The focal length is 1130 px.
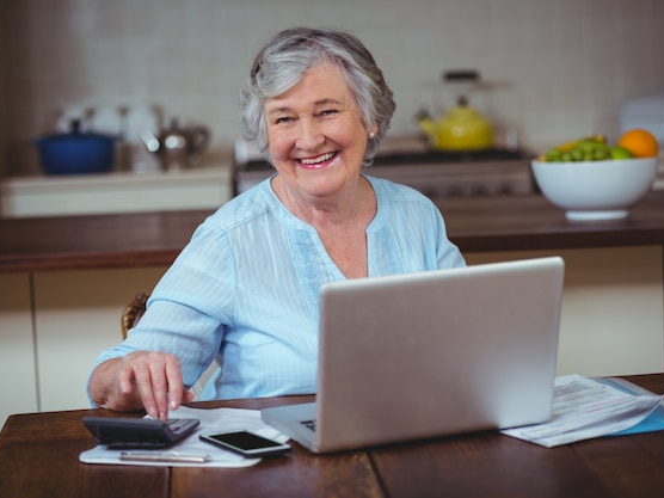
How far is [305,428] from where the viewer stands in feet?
5.06

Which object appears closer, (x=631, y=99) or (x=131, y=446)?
(x=131, y=446)

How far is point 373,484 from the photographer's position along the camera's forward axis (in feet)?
4.52

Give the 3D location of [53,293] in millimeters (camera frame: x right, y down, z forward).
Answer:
(-695, 110, 2818)

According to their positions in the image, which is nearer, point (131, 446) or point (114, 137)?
point (131, 446)

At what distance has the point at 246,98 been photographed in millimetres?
2006

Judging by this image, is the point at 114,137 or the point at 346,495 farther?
the point at 114,137

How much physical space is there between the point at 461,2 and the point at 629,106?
2.85 ft

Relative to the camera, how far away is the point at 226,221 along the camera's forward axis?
1.99m

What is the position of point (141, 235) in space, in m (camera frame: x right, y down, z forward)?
(-0.48, -0.03, 2.84)

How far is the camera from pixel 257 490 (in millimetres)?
1377

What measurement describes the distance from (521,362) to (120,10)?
12.5 feet

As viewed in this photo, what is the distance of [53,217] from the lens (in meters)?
3.31

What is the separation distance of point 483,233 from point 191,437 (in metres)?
1.24

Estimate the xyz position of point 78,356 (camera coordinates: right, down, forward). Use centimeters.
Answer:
(-63, 27, 281)

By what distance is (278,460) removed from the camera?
1.47m

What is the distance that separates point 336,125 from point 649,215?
1.21 meters

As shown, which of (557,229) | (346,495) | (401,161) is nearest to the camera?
(346,495)

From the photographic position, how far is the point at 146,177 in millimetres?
4408

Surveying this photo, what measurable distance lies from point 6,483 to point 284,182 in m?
0.80

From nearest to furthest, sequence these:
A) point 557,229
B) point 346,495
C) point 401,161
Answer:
point 346,495 < point 557,229 < point 401,161

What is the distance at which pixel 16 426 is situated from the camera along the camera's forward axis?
166cm

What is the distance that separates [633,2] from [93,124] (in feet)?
7.97
